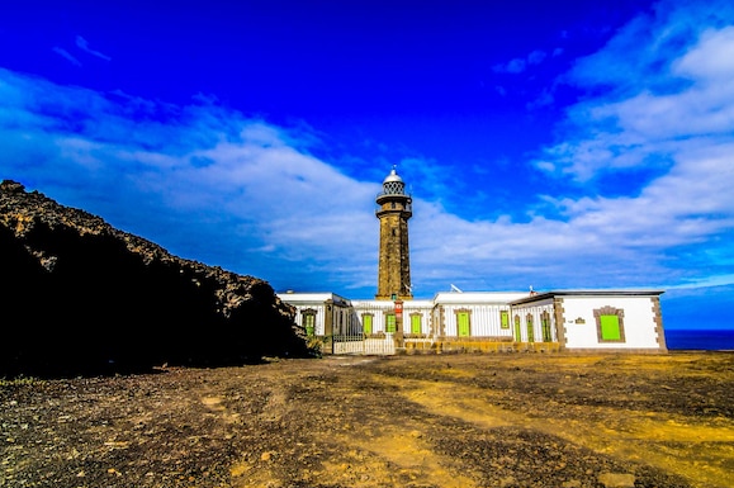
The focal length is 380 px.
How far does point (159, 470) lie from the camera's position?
3909mm

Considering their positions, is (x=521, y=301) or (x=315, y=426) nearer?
(x=315, y=426)

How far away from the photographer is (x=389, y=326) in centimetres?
3617

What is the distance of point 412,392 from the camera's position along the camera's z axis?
333 inches

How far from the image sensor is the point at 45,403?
6171 mm

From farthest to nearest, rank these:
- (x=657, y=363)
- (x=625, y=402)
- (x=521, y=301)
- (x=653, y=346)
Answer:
(x=521, y=301)
(x=653, y=346)
(x=657, y=363)
(x=625, y=402)

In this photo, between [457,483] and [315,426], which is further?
[315,426]

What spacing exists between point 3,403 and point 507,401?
853 cm

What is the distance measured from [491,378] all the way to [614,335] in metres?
14.2

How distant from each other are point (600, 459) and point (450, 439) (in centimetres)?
173

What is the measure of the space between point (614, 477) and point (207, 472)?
4145 millimetres

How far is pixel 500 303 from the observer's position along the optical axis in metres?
32.3

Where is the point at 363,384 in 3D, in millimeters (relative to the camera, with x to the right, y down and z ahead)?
(-80, 3533, 9443)

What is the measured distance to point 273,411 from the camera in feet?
21.3

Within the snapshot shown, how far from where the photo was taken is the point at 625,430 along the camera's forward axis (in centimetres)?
534

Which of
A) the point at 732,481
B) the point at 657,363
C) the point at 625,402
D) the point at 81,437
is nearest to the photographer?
the point at 732,481

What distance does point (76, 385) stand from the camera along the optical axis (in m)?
7.68

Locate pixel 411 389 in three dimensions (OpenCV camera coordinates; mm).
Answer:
(1048, 3415, 8788)

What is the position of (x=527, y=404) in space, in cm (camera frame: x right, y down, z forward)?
(304, 304, 703)

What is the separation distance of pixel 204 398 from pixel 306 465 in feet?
13.4

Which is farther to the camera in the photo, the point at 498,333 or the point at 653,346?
the point at 498,333

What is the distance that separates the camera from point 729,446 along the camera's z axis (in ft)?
15.1

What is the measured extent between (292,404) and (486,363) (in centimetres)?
990
